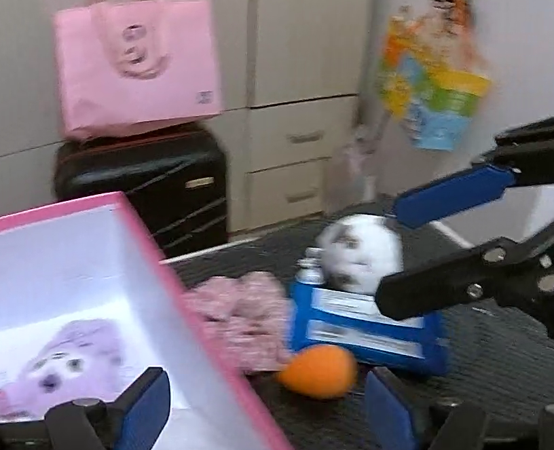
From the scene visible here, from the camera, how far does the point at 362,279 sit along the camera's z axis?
426 mm

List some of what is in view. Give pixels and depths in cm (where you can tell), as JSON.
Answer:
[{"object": "purple plush", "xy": [73, 367], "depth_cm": 31.2}, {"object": "blue packet", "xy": [365, 326], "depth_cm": 40.6}, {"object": "pink bag", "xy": [138, 65], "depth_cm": 93.7}, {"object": "pink box", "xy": [216, 347]}, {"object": "orange soft egg", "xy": [318, 372], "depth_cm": 34.6}, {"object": "black suitcase", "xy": [148, 194], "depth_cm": 97.0}]

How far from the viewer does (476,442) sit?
0.278 feet

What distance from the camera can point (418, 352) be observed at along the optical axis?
1.265 feet

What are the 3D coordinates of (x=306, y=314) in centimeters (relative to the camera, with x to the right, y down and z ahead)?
(2.4, 7.3, 41.1)

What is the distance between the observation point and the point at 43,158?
3.424 feet

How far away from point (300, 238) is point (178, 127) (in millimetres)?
624

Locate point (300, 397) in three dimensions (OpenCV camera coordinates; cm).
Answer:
(1.8, 12.8, 36.3)

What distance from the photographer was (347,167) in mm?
1408

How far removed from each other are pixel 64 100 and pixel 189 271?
0.588 meters

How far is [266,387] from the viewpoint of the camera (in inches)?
14.53

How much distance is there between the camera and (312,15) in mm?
1199

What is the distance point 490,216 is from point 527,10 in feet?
1.469

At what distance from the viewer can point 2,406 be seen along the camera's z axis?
11.47 inches

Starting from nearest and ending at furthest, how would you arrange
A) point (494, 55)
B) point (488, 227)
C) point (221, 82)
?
point (494, 55) < point (488, 227) < point (221, 82)

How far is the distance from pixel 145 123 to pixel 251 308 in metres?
0.674

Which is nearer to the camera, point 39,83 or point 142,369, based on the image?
point 142,369

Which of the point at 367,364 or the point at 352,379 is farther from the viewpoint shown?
the point at 367,364
